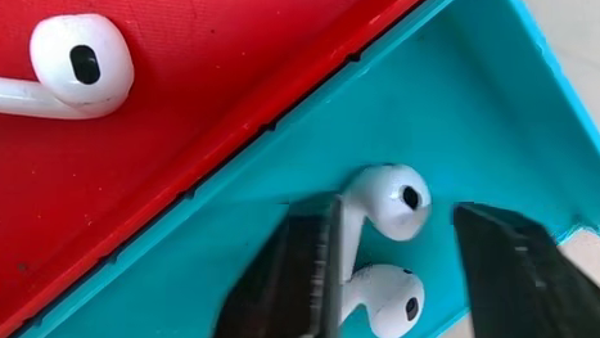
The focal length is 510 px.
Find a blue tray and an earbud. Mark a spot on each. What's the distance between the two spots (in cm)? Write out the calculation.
Blue tray: at (461, 94), depth: about 10.9 cm
Earbud: at (79, 52), depth: about 8.3 cm
Difference across the image: about 6.8 cm
Depth difference = 10.9 - 8.3 = 2.6 cm
Distance = sqrt(difference across the image^2 + depth difference^2) = sqrt(6.8^2 + 2.6^2) = 7.3 cm
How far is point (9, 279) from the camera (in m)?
0.106
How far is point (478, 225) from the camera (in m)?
0.093
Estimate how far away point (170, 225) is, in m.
0.081
